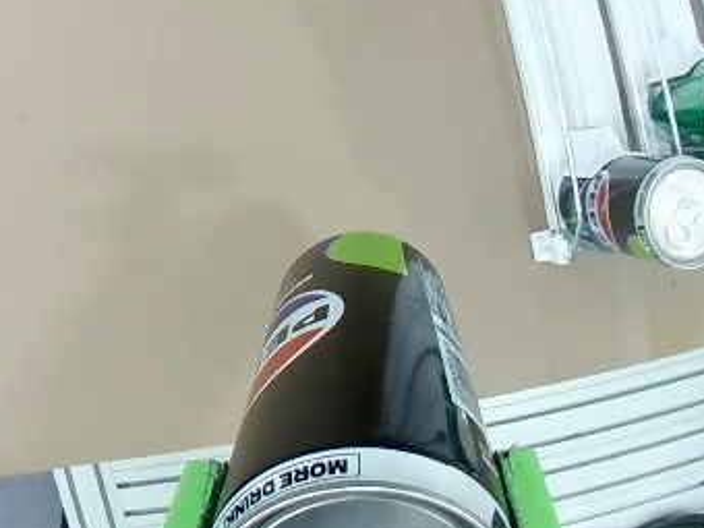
(1) Does point (25, 54) lie beyond 200 millimeters of the camera?
A. Yes
B. No
Solution: A. Yes
(2) What's the camera depth reading for point (348, 121)?
A. 258 millimeters
B. 139 millimeters
C. 479 millimeters
Solution: C. 479 millimeters
(3) How far off is point (226, 309) from whoever took this picture?
A. 328 millimeters
B. 492 millimeters
Solution: B. 492 millimeters
(4) So how far away from us is point (371, 129) in this picture?
A. 480 millimeters
B. 794 millimeters
Solution: A. 480 millimeters
